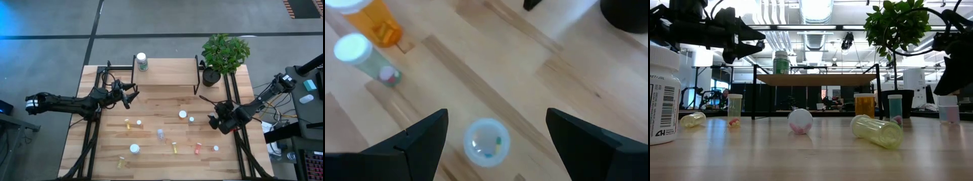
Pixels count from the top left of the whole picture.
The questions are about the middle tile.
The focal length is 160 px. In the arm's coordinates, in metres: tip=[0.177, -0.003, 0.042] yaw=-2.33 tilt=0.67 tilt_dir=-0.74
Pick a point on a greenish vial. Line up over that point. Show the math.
Greenish vial: at (368, 59)
Where the gripper would land: (496, 125)
Offset right in the picture: about -0.113 m
Offset up in the picture: about 0.051 m
Picture right, in the arm's axes = (cos(yaw), sin(yaw)) = (cos(-2.33), sin(-2.33)) = (-0.688, -0.725)
Picture up, in the arm's axes = (-sin(yaw), cos(yaw)) = (0.725, -0.688)
Move = offset right * picture right + offset up * picture up = -0.113 * (-0.688, -0.725) + 0.051 * (0.725, -0.688) = (0.115, 0.047) m
New position = tip + move = (0.177, -0.003) + (0.115, 0.047) = (0.292, 0.044) m
Distance to move = sqrt(0.115^2 + 0.047^2) = 0.124 m
Lined up before moving (within 0.02 m)? 0.124 >= 0.02, so no
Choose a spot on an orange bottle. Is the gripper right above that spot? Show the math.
Orange bottle: at (373, 22)
Where the gripper would land: (496, 125)
Offset right in the picture: about -0.131 m
Offset up in the picture: about 0.102 m
Picture right, in the arm's axes = (cos(yaw), sin(yaw)) = (cos(-2.33), sin(-2.33)) = (-0.688, -0.725)
Picture up, in the arm's axes = (-sin(yaw), cos(yaw)) = (0.725, -0.688)
Move = offset right * picture right + offset up * picture up = -0.131 * (-0.688, -0.725) + 0.102 * (0.725, -0.688) = (0.164, 0.025) m
New position = tip + move = (0.177, -0.003) + (0.164, 0.025) = (0.341, 0.022) m
Distance to move = sqrt(0.164^2 + 0.025^2) = 0.166 m
Lined up (within 0.02 m)? 0.166 >= 0.02, so no
